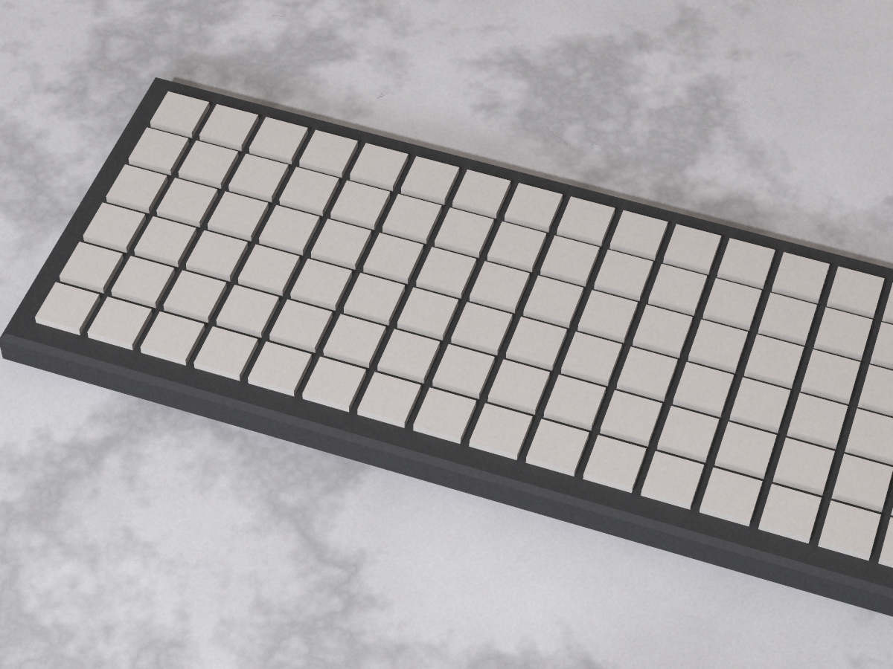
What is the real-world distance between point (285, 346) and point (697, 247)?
14.5cm

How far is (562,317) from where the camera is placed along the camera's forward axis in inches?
29.30

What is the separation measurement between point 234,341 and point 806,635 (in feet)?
0.68

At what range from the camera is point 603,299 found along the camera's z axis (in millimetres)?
749

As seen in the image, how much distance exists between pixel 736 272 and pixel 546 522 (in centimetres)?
11.3

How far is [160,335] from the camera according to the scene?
73.7 centimetres

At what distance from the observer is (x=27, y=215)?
2.597ft

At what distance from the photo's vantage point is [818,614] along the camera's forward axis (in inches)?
27.32

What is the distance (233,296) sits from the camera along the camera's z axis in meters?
0.75

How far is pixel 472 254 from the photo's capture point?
2.505 ft

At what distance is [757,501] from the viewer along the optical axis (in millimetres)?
703

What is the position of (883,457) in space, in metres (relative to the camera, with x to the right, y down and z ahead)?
(0.139, 0.039, 0.711)

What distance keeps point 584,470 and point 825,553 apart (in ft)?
0.26

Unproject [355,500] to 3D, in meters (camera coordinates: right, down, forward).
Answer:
(-0.029, 0.053, 0.718)

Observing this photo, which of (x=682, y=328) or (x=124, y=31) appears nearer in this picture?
(x=682, y=328)

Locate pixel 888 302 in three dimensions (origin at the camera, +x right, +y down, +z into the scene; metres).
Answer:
(0.148, -0.011, 0.750)

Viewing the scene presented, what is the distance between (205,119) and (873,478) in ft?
0.89

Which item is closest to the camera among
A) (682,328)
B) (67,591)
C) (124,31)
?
(67,591)

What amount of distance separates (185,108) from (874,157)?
0.25 m

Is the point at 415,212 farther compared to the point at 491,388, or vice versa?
the point at 415,212

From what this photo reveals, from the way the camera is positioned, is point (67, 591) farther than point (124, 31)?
No

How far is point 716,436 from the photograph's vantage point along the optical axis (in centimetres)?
71.8

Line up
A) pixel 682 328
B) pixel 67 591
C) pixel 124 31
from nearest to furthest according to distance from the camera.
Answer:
pixel 67 591 → pixel 682 328 → pixel 124 31
